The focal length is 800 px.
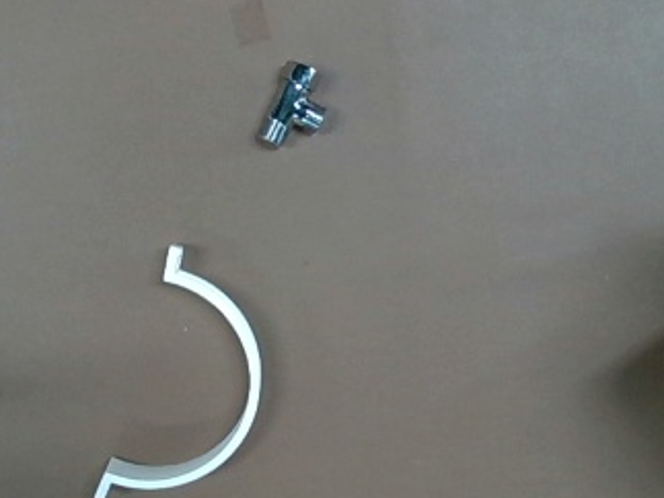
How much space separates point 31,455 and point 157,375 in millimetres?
113

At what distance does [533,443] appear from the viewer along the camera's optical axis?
0.60 metres

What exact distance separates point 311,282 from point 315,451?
126mm

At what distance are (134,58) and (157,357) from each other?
216mm

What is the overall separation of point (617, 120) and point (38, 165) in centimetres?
41.6

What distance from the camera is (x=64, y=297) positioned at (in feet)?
1.86

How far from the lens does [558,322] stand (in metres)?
0.59

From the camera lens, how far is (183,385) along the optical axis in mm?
578

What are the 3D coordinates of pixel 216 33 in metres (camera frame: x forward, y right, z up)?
(0.560, -0.082, 0.152)

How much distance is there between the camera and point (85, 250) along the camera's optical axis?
0.56 m

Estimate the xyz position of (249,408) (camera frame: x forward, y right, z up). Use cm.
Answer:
(57.2, -6.0, -11.5)

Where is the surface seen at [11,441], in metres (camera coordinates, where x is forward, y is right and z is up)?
(0.572, -0.240, -0.144)

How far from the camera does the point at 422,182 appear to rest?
58.0 centimetres

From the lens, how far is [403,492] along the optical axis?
1.957ft

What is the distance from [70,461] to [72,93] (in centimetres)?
27.1

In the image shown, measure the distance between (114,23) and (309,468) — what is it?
13.86 inches

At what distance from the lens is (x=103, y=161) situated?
0.56 metres

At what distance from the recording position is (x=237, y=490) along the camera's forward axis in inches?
23.12
